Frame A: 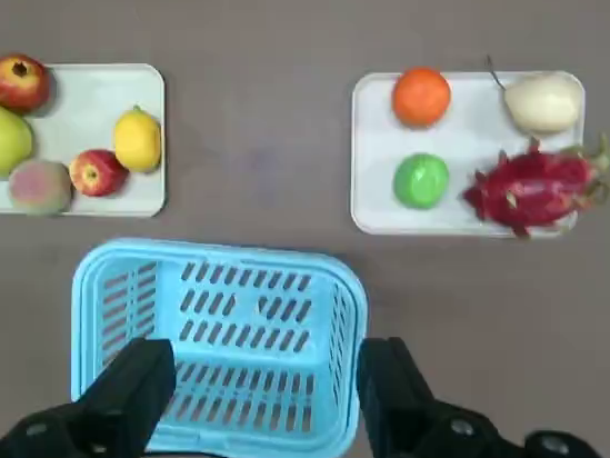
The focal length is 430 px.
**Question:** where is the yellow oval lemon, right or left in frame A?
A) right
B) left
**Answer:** B) left

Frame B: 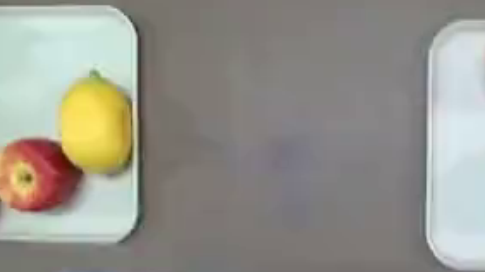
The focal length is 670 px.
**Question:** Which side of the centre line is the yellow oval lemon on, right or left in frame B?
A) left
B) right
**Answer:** A) left

